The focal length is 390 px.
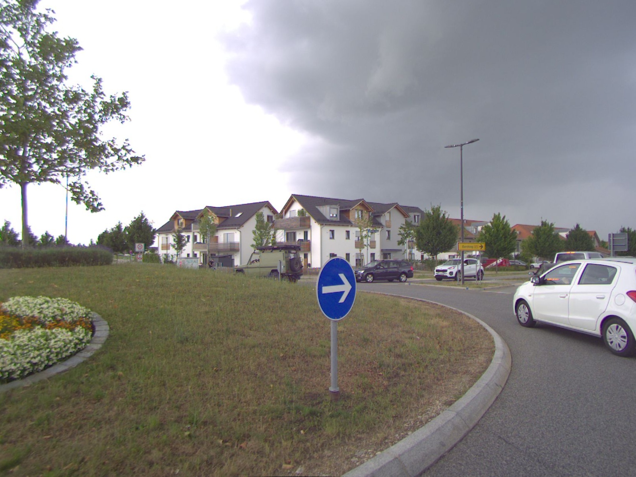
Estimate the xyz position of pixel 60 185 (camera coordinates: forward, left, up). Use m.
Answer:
(10.51, 7.15, 1.40)

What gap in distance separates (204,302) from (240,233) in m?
50.1

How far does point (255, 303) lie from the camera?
7.14 m

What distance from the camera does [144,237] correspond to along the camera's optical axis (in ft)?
139

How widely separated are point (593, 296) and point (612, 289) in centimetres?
36

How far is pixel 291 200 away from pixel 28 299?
1934 inches

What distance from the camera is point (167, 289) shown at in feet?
23.8

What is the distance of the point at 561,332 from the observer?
7.95 metres

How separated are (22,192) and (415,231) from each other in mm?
35119

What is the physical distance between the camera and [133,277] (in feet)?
26.4

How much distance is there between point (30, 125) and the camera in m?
9.09

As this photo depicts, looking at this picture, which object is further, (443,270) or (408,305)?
(443,270)

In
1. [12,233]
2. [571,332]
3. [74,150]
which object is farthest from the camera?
[12,233]

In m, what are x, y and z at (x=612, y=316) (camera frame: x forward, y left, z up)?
(6.35, -4.58, -1.17)

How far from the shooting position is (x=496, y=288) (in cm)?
1946

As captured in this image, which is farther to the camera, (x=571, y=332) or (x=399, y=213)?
(x=399, y=213)

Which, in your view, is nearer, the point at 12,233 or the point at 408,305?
the point at 408,305

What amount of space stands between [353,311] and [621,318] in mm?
4251

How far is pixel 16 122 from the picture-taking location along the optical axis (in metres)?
8.56

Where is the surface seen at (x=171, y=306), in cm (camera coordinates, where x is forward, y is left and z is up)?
(613, 235, -104)

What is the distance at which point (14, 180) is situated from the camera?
884cm

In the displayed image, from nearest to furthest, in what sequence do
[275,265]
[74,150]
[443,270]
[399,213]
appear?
[74,150]
[275,265]
[443,270]
[399,213]

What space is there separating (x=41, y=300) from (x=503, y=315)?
9.71 meters
